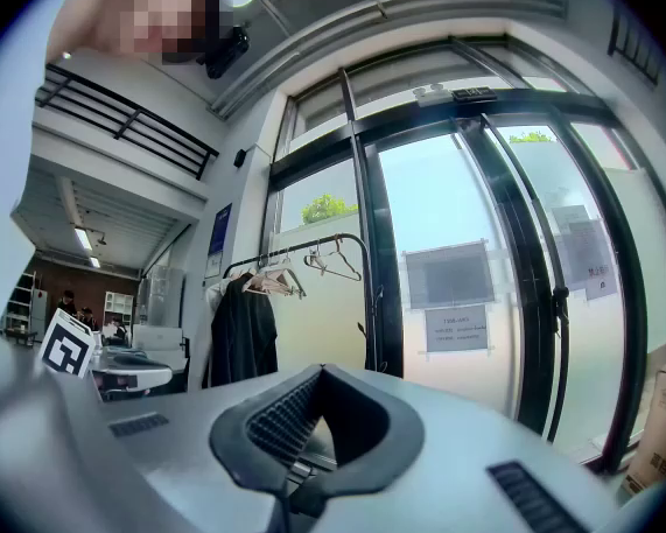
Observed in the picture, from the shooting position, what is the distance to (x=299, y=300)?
1.188 m

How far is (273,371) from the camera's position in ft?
3.272

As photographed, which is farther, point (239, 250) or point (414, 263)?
point (239, 250)

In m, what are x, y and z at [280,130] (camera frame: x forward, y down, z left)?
(1.802, -1.676, 0.626)

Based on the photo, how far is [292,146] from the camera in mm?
1890

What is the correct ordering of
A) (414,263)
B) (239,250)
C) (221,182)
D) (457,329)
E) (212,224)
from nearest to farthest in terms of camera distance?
(457,329) → (414,263) → (239,250) → (212,224) → (221,182)

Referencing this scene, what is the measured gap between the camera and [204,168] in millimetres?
2024

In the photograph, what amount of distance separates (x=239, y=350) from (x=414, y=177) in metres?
1.353

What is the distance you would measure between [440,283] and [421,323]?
215 millimetres

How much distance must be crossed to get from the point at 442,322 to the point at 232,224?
4.992ft

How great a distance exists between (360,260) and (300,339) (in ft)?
2.133

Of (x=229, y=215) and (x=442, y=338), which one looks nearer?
(x=442, y=338)

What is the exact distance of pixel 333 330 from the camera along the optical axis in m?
1.010

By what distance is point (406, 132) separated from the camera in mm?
1083

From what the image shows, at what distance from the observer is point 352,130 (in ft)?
3.982

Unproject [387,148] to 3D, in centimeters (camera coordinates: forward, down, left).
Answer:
(112.2, -85.4, -40.0)

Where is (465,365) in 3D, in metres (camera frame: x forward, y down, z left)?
(0.638, 0.452, -0.620)

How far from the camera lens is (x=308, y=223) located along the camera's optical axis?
1.372 metres

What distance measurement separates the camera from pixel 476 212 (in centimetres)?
77.1

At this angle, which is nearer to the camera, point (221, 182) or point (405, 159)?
point (405, 159)

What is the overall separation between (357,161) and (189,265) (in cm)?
193.3

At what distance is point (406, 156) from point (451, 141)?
0.334 m

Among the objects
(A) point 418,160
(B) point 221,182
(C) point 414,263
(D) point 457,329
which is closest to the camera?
(D) point 457,329
